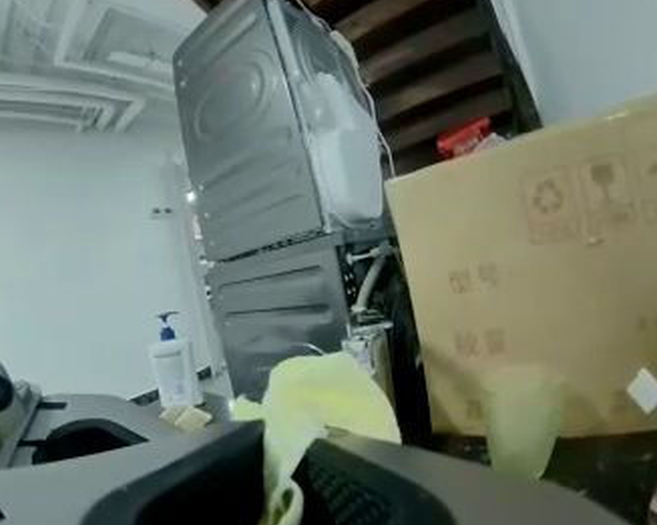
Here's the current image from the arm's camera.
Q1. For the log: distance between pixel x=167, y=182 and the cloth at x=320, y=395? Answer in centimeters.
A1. 272.9cm

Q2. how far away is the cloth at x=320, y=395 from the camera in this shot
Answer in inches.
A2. 4.4in

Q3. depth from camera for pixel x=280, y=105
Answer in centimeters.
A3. 71.5cm

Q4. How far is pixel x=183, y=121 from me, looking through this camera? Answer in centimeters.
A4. 91.0cm

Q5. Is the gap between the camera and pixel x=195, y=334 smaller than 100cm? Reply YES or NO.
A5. NO

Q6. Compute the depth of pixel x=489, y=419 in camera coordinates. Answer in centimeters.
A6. 26.5cm

